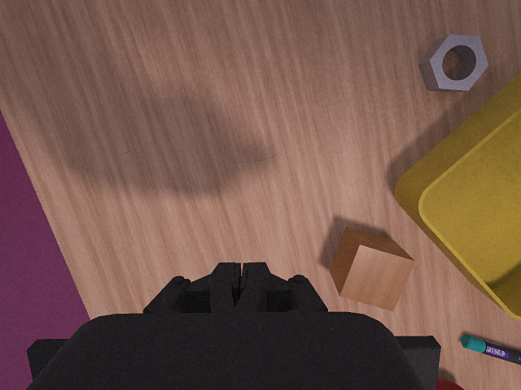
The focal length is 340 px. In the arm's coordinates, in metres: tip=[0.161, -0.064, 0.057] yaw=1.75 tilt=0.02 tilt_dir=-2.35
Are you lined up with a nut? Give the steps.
Nut: at (466, 56)
Where the gripper would land: (252, 217)
Offset right in the picture ≈ 0.141 m
Offset up in the picture ≈ 0.110 m
Picture right, in the arm's axes = (cos(yaw), sin(yaw)) = (cos(1.75), sin(1.75)) = (-0.178, 0.984)
Picture up, in the arm's axes = (-sin(yaw), cos(yaw)) = (-0.984, -0.178)
Move = offset right × picture right + offset up × picture up = 0.141 × (-0.178, 0.984) + 0.110 × (-0.984, -0.178) = (-0.133, 0.119) m
Target = tip + move = (0.161, -0.064) + (-0.133, 0.119) = (0.028, 0.055) m
Distance to move = √((-0.133)² + 0.119²) = 0.178 m
Lined up (within 0.02 m)? 0.178 ≥ 0.02, so no
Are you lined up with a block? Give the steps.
Block: at (370, 269)
Where the gripper would land: (252, 217)
Offset right in the picture ≈ 0.078 m
Offset up in the picture ≈ -0.024 m
Picture right, in the arm's axes = (cos(yaw), sin(yaw)) = (cos(1.75), sin(1.75)) = (-0.178, 0.984)
Picture up, in the arm's axes = (-sin(yaw), cos(yaw)) = (-0.984, -0.178)
Move = offset right × picture right + offset up × picture up = 0.078 × (-0.178, 0.984) + (-0.024) × (-0.984, -0.178) = (0.010, 0.081) m
Target = tip + move = (0.161, -0.064) + (0.010, 0.081) = (0.171, 0.017) m
Distance to move = √(0.010² + 0.081²) = 0.082 m
Lined up (within 0.02 m)? 0.082 ≥ 0.02, so no
